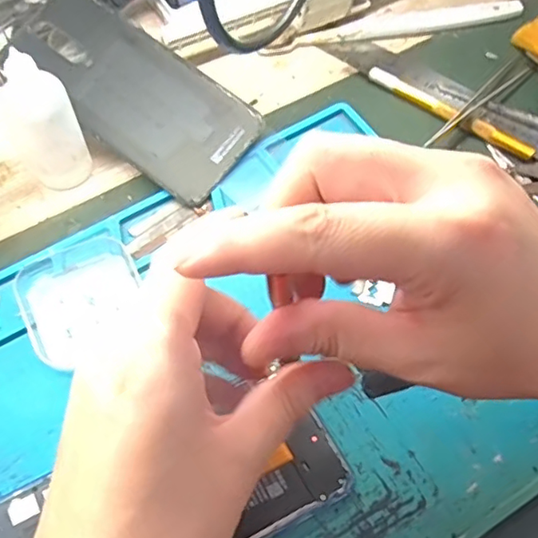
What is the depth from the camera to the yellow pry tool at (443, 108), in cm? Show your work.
Opposite edges: (368, 71), (537, 158)
Actual size parallel to the image plane ≈ 12.2 cm
Size in pixels = sqrt((537 - 368)^2 + (158 - 71)^2) = 190 px
Focal length ≈ 560 px
Distance from the camera = focal length * actual size / size in pixels = 560 * 12.2 / 190 = 36.0 cm
